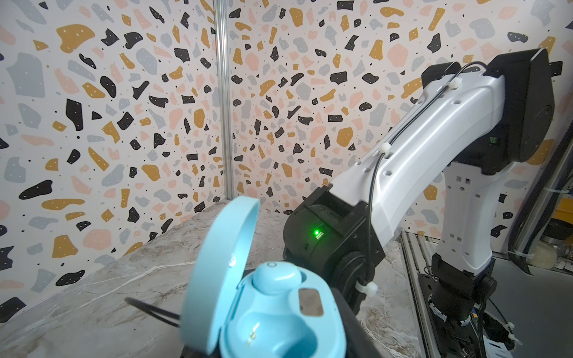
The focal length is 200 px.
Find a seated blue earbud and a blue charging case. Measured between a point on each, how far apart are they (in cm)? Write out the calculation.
Seated blue earbud: at (277, 277), depth ≈ 8.2 cm
Blue charging case: at (269, 315), depth ≈ 7.1 cm
Gap across the image ≈ 0.8 cm
Depth gap = 8.2 − 7.1 = 1.1 cm
Distance = √(gap across the image² + depth gap²) = √(0.8² + 1.1²) = 1.4 cm
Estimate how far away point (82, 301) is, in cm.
40.8
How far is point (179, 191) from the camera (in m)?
0.702
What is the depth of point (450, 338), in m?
0.373
